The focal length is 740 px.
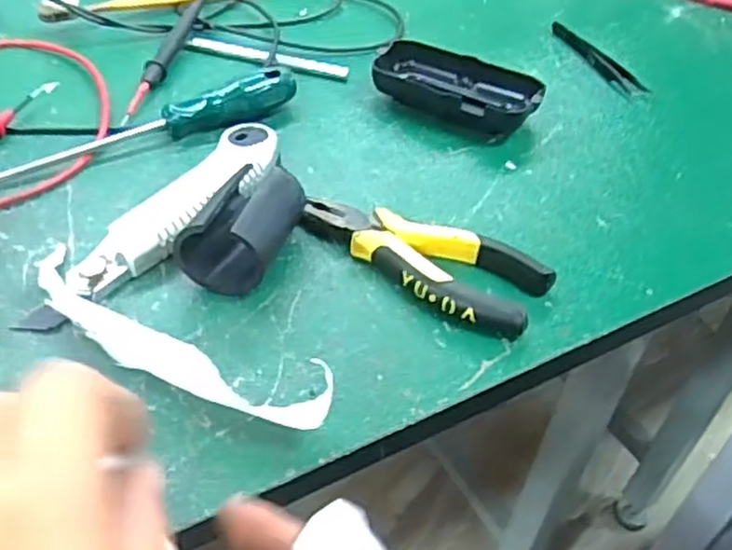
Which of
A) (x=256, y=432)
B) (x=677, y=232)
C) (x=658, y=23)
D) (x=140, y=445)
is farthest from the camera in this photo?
(x=658, y=23)

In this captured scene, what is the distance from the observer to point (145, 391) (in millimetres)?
315

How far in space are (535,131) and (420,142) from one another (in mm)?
80

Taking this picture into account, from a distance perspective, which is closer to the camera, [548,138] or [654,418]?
[548,138]

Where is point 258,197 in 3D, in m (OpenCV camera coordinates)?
(-0.051, -0.037, 0.351)

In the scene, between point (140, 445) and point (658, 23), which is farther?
point (658, 23)

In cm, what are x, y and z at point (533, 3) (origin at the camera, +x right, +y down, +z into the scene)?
(14.3, -23.3, 63.3)

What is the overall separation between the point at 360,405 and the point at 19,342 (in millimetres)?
157

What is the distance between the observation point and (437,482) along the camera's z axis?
3.717 feet

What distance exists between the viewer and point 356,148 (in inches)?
18.05

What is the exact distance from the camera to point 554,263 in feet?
1.28

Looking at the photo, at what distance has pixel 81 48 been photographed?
0.53 metres

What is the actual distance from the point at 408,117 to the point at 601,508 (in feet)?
2.90

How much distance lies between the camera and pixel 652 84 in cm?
54.7

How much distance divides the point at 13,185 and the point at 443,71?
279 millimetres

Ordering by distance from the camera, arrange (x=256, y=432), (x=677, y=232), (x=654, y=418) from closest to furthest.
(x=256, y=432) → (x=677, y=232) → (x=654, y=418)

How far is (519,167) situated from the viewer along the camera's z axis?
455mm

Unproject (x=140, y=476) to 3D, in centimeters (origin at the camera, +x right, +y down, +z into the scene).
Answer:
(-6.1, 5.5, 20.0)

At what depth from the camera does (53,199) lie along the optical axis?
16.03 inches

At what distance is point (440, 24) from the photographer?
59.0 centimetres

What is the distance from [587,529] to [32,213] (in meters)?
1.02

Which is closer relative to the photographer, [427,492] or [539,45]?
[539,45]

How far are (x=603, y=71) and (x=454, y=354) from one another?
31.1cm
